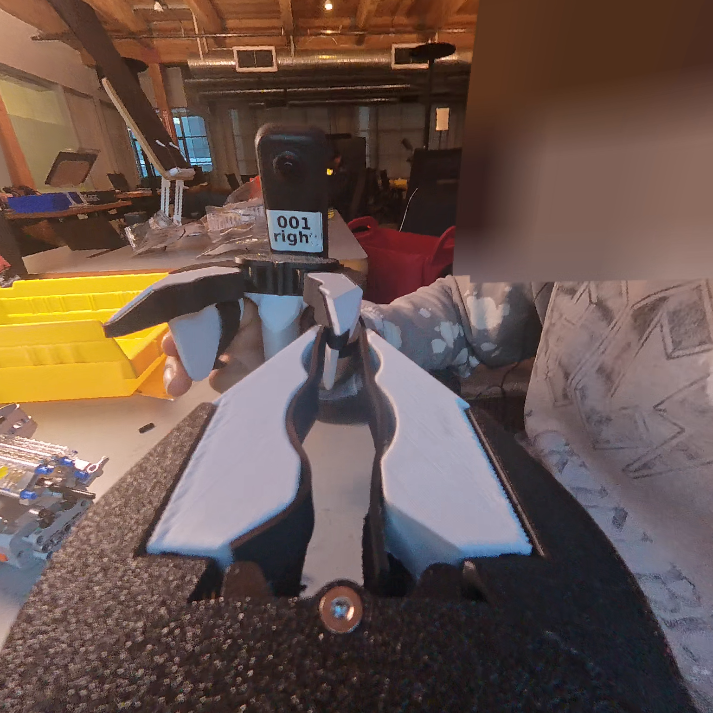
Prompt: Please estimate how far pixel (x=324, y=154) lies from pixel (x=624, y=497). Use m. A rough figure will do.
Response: 0.27 meters

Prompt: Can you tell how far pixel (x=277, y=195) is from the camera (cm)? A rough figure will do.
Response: 26 centimeters

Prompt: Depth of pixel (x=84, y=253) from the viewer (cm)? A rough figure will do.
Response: 86 centimeters

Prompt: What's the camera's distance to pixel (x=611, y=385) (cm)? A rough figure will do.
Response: 22 centimeters

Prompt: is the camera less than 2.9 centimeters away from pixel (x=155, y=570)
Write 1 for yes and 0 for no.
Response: 0

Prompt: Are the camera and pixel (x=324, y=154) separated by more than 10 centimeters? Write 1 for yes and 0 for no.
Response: 1

